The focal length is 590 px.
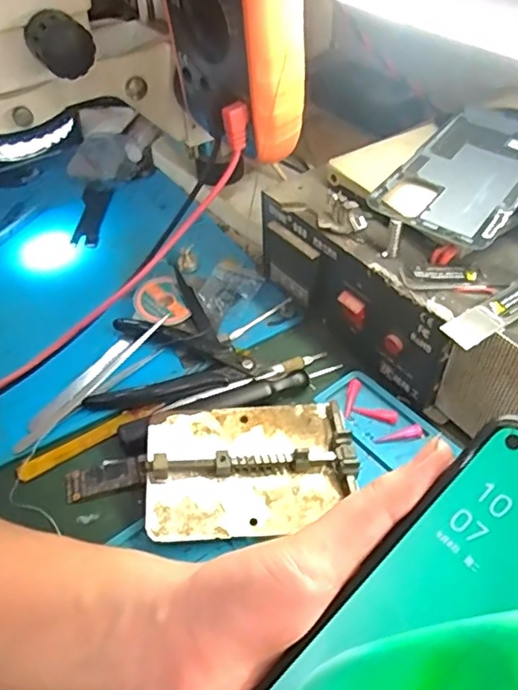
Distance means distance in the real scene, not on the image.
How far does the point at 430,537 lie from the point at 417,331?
0.159 metres

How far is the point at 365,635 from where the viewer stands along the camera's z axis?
0.657 ft

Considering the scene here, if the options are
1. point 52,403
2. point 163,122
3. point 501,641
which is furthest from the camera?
point 163,122

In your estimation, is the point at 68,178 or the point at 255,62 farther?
the point at 68,178

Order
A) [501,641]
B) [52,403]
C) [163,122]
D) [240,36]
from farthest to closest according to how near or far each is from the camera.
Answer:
1. [163,122]
2. [52,403]
3. [240,36]
4. [501,641]

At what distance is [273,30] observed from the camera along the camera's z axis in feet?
0.909

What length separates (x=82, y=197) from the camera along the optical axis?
0.560m

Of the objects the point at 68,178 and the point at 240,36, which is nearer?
the point at 240,36

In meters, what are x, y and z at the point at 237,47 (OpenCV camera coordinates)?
(-0.011, -0.148, 0.292)

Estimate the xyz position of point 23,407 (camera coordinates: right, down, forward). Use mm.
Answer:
(-153, 40, 383)

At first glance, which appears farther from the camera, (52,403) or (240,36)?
(52,403)

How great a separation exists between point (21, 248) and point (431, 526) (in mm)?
429

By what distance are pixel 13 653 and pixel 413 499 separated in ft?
0.553

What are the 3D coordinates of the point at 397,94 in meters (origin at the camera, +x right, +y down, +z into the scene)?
(0.134, -0.244, 0.574)

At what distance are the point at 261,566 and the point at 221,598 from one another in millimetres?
18

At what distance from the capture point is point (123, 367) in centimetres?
40.6

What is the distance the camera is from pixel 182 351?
41.6 cm

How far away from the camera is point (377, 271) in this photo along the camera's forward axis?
0.344 metres

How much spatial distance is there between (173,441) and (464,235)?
0.660 ft

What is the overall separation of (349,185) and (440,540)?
0.841 ft

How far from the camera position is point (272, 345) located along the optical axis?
1.400 feet

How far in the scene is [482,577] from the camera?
0.192 metres

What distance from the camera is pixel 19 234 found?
0.522 metres
